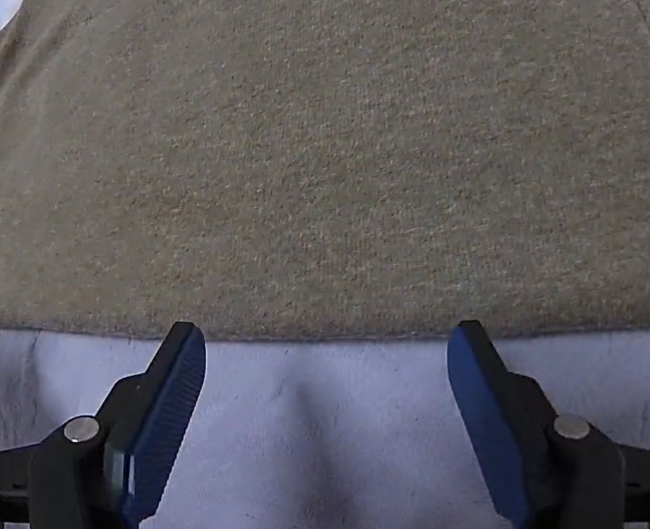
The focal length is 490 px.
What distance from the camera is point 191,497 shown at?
0.572 feet

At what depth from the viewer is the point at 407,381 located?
0.15 metres

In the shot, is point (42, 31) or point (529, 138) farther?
point (42, 31)

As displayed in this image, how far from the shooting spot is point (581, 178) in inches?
5.57

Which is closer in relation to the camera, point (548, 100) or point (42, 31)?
point (548, 100)

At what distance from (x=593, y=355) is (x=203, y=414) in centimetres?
13.8

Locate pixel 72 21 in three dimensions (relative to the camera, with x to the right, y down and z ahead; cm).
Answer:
(-17.3, -16.0, 27.1)

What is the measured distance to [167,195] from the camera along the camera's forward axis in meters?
0.20

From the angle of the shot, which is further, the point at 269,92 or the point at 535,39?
the point at 269,92

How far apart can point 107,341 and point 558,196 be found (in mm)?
196

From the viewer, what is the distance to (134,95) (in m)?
0.23

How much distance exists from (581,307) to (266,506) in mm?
125

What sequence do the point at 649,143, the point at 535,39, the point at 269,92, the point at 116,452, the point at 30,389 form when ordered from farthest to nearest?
the point at 30,389 > the point at 269,92 > the point at 535,39 > the point at 649,143 > the point at 116,452

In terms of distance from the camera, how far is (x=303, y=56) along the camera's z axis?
19.0 cm

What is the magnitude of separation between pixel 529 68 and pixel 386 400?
12.4 cm

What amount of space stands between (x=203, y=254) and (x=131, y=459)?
0.400ft

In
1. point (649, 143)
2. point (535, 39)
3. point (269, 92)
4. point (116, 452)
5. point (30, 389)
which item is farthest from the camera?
point (30, 389)

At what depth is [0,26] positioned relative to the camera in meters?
0.33

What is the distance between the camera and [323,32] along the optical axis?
0.19 m

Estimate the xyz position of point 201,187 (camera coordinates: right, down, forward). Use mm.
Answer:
(-52, -32, 198)

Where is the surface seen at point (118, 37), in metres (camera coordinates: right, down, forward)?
(-0.121, -0.128, 0.244)

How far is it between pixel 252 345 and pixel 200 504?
0.227 feet

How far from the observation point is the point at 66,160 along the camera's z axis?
0.790ft
